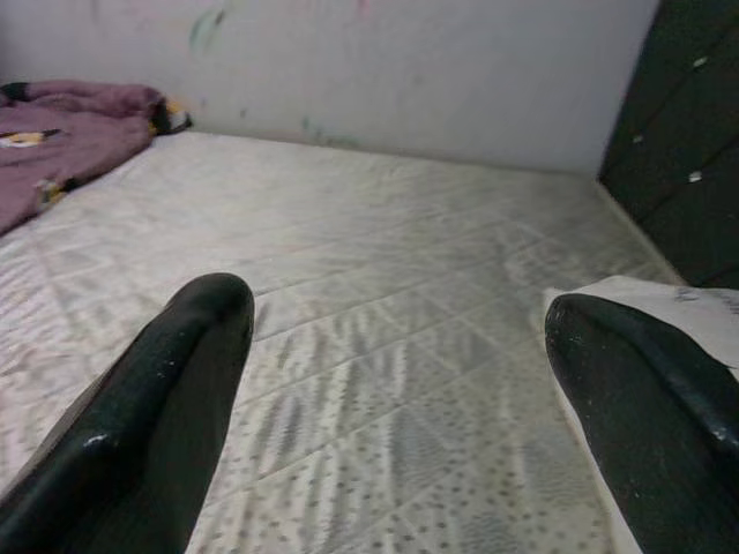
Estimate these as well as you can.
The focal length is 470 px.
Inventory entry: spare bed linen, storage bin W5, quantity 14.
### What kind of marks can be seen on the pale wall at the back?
The wall has some faint green and pinkish smudges on it.

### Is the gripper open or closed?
It is open.

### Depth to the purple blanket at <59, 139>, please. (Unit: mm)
About 1119 millimeters.

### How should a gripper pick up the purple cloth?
Pinch a loose fold and lift slowly.

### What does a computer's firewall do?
Filters network traffic to block unwanted connections.

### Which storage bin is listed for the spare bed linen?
Bin W5

